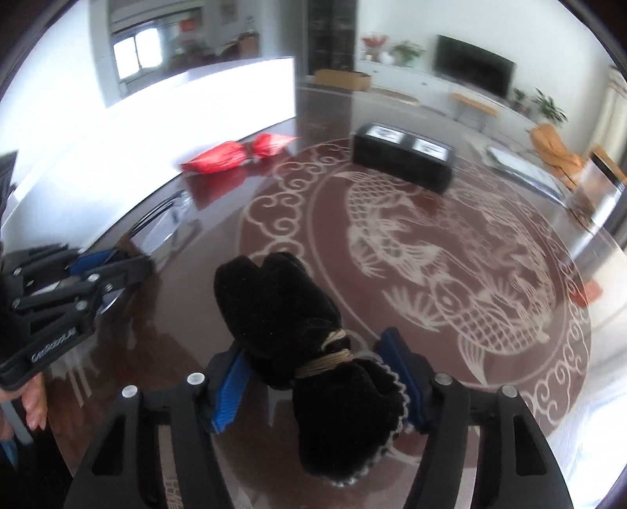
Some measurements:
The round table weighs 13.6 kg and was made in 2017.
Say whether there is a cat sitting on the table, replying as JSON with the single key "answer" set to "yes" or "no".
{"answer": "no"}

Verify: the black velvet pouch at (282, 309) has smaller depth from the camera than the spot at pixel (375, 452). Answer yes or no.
no

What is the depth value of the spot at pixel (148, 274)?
14.7cm

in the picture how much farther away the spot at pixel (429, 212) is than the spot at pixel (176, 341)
6.6cm

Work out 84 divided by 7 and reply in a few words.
It is 12

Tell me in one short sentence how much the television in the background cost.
The photo can't show what the television cost, so I can't tell.

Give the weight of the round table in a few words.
13.6 kg

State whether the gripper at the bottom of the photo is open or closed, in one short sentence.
The gripper is open, with its two jaws apart and a soft black item between them.

